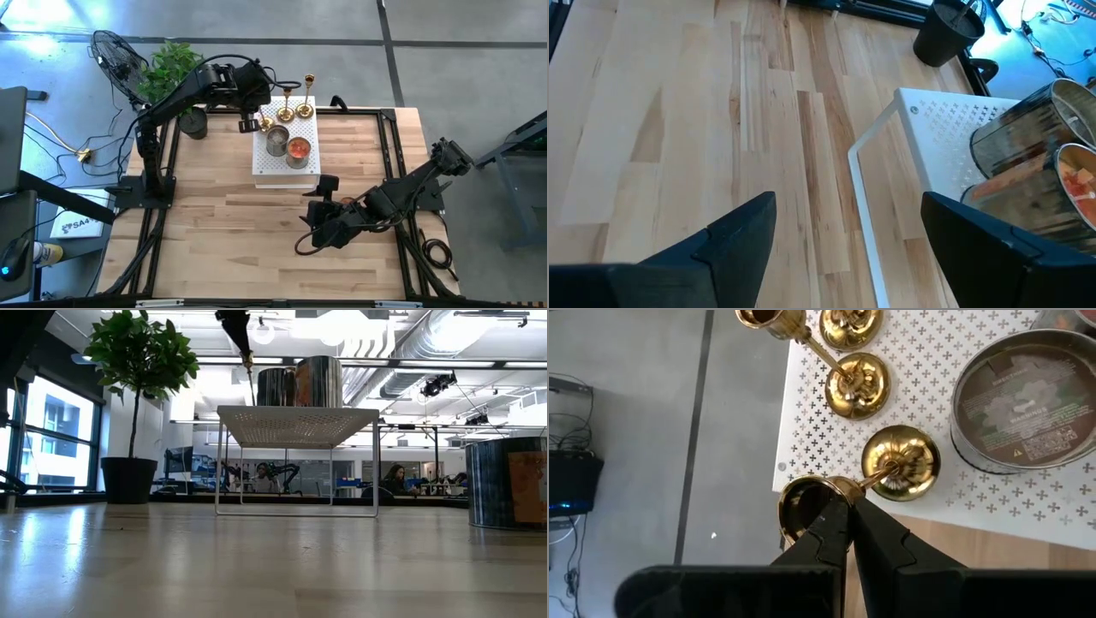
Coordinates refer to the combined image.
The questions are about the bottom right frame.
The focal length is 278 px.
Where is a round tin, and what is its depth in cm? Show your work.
Pixel: (1025, 400)
Edges: (1022, 332), (1022, 470)
Size in the image = 470 − 332 = 138 px
True size ≈ 7.7 cm
Depth = focal length × true size ÷ size in the image = 278 × 7.7 ÷ 138 = 15.5 cm
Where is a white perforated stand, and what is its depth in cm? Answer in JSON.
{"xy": [943, 495], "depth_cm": 23.8}
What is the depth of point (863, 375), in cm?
25.4
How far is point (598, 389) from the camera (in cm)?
229.7
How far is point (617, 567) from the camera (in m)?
2.10
